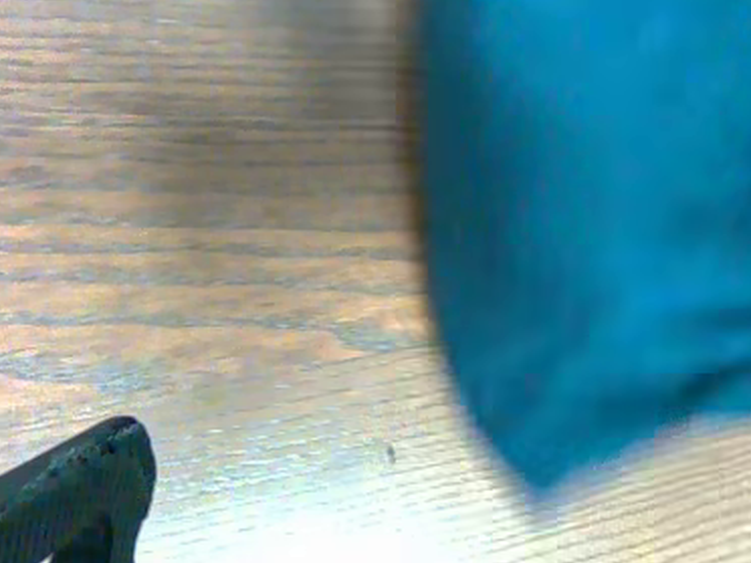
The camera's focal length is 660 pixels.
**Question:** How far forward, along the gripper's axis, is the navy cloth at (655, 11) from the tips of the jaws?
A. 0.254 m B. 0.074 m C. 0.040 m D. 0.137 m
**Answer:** A

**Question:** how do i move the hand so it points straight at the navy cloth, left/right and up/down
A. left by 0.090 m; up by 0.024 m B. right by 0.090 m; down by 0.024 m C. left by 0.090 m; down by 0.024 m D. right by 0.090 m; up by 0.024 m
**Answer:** D

